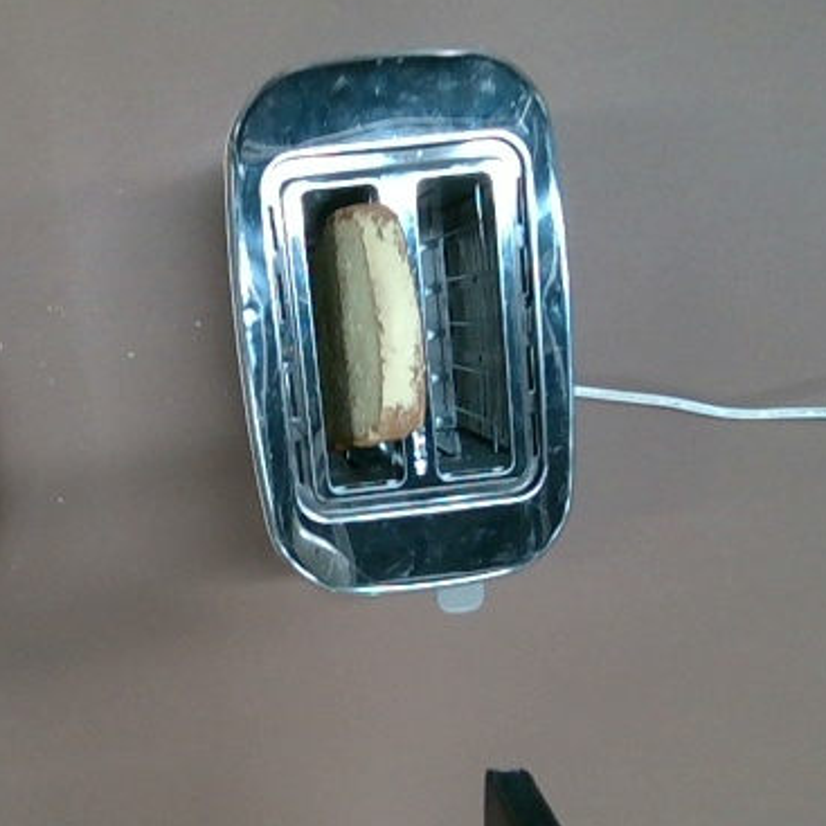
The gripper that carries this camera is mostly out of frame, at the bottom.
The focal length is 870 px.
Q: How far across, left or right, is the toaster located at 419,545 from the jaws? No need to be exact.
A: My estimate is 8 centimeters to the right.
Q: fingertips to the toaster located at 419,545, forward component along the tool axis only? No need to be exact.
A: About 25 centimeters along the axis.
